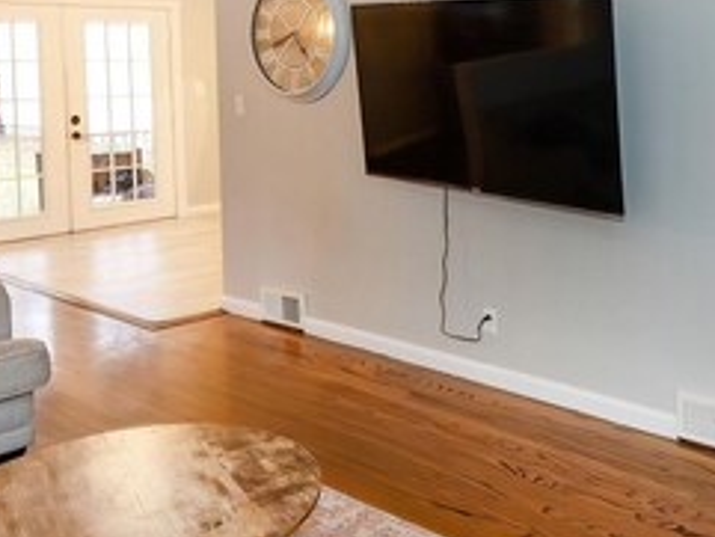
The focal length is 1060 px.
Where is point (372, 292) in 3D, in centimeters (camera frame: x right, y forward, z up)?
(9, 533, -12)

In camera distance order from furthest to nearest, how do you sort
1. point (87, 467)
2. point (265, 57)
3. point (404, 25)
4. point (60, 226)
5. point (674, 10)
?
1. point (60, 226)
2. point (265, 57)
3. point (404, 25)
4. point (674, 10)
5. point (87, 467)

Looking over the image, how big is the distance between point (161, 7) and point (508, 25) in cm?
617

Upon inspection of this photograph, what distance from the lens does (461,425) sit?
426 cm

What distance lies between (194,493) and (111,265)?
18.2ft

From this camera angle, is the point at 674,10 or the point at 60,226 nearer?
the point at 674,10

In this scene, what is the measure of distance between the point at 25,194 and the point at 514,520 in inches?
262

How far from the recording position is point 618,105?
152 inches

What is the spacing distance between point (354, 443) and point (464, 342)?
93 centimetres

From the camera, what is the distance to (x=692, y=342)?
3823 millimetres

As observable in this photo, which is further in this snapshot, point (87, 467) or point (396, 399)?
point (396, 399)

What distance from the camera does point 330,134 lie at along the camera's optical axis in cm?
542

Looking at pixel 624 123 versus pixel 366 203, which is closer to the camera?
pixel 624 123

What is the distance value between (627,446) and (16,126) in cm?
643

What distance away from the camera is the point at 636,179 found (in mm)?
3916

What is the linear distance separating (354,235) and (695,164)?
2082 millimetres

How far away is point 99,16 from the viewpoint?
9247 mm

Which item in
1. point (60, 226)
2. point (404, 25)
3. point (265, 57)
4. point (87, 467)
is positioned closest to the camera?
point (87, 467)

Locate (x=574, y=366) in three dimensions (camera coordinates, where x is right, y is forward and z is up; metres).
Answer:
(0.91, 4.33, -0.41)

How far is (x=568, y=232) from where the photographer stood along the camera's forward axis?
168 inches

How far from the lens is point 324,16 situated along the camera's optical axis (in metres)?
5.25

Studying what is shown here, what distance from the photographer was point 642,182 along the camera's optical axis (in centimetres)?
390

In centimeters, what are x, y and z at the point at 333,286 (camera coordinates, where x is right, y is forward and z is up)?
(-11, 558, -9)
